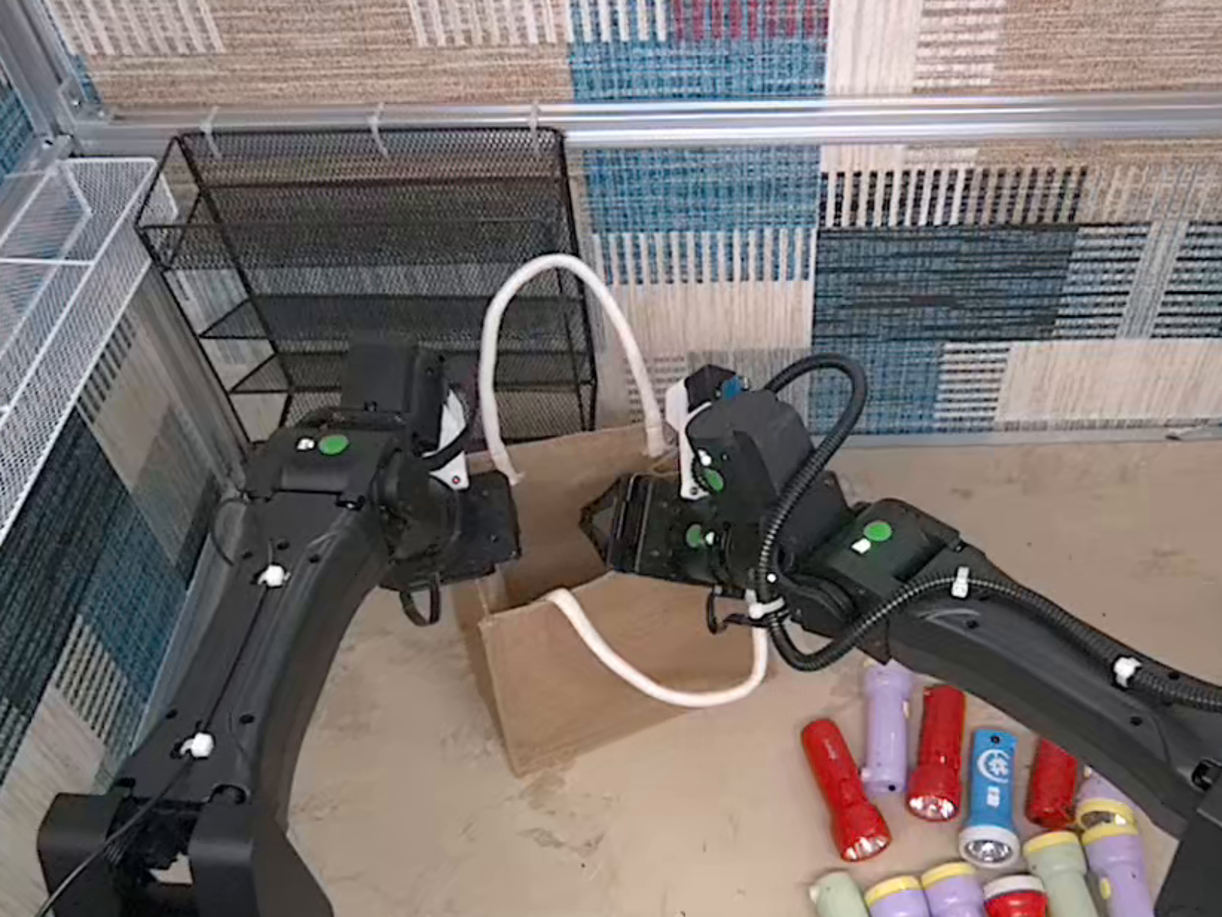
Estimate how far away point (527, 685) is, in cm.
92.1
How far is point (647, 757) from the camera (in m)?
1.008
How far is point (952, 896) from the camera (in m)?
0.878
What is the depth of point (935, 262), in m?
1.104
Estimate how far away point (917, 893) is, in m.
0.879
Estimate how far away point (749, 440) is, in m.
0.623
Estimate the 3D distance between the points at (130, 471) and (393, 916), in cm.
50.7
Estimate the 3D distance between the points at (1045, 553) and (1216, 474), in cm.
22.3
